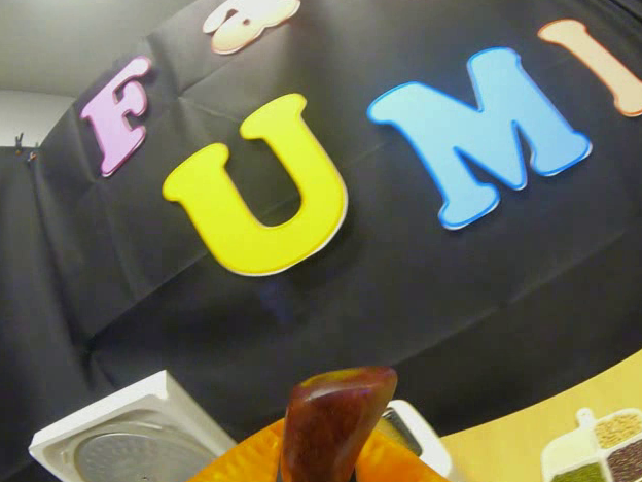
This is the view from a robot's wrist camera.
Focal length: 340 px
Depth of the cooker lid at (x=130, y=456) from the viewer? Tell me briefly. -> Roughly 22.1cm from the viewpoint.
does point (x=333, y=247) exceed 24cm in distance from the camera
Reply YES or NO. -> YES.
please estimate depth for point (x=80, y=278)
Tell me briefly. -> Somewhere near 69.6cm.
between point (x=155, y=470) and the wooden spoon at (x=325, y=439) which is further from camera
Answer in a sentence. -> It would be point (x=155, y=470).
how far apart the cooker lid at (x=130, y=456) and point (x=333, y=247)
Tell me briefly. -> Best guess: 44.9cm.
Is the separation between point (x=370, y=385) and the camera under 5cm? Reply YES or NO. -> NO.
Could you tell me how far apart the wooden spoon at (x=325, y=439) and point (x=370, y=385) really are? Tell me briefly. -> Straight line: 2.0cm.
So how far away from us is point (x=74, y=442) in this picture? Answer in a sentence. -> Its depth is about 20.1cm.
